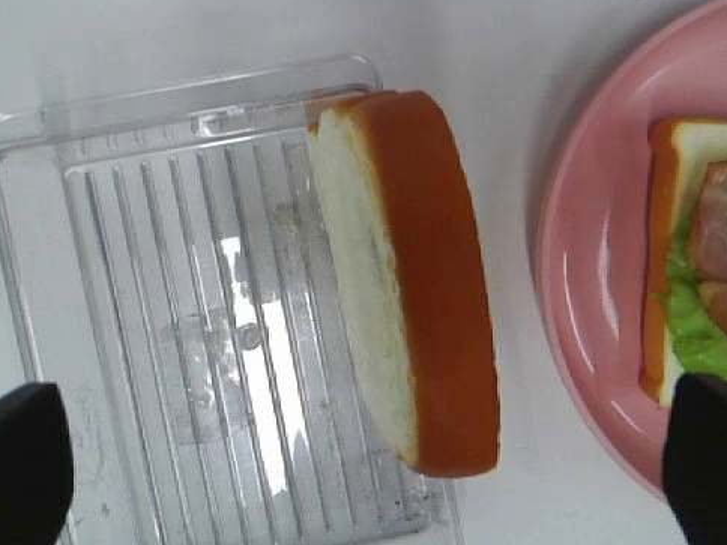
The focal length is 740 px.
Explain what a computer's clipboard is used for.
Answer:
It temporarily holds copied or cut data so that it can be pasted elsewhere.
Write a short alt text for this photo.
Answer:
Bread in clear tray beside sandwich on pink plate
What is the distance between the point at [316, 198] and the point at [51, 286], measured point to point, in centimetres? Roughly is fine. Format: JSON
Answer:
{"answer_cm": 11}
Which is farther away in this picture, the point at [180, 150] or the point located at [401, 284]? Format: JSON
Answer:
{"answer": "point at [180, 150]"}
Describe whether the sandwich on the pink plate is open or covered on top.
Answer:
The sandwich is open, with its fillings exposed.
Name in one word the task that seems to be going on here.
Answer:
Sandwich-making
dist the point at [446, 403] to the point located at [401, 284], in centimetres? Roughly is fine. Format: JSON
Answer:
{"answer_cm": 3}
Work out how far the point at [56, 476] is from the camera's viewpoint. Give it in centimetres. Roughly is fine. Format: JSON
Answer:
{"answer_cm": 12}
